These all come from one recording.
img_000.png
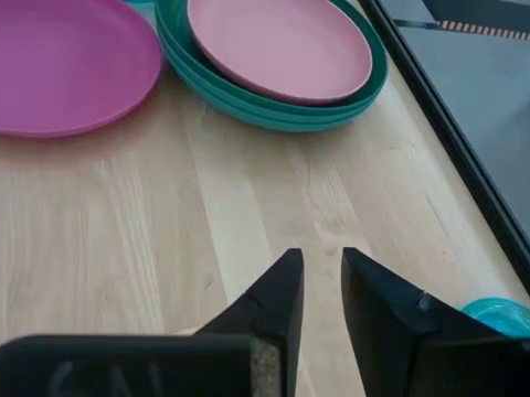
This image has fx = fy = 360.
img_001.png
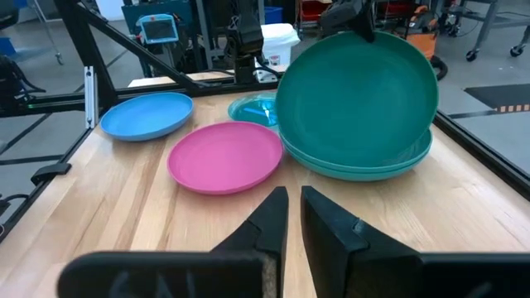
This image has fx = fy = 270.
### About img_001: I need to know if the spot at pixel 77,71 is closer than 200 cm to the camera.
Nope.

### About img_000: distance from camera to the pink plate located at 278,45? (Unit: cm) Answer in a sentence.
The range from the camera to the pink plate located at 278,45 is 39.5 cm.

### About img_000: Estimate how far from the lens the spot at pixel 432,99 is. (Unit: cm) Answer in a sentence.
The camera depth at the spot at pixel 432,99 is 43.8 cm.

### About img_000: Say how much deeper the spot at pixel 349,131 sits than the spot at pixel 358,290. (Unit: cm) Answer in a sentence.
Measured from the camera, the spot at pixel 349,131 sits behind the spot at pixel 358,290 by 31.3 cm.

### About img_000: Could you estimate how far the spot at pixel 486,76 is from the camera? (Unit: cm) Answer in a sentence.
Along the camera's viewing axis, the spot at pixel 486,76 is 223.1 cm out.

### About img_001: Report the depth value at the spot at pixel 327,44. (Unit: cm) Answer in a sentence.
The distance between the camera and the spot at pixel 327,44 comes out to 44.7 cm.

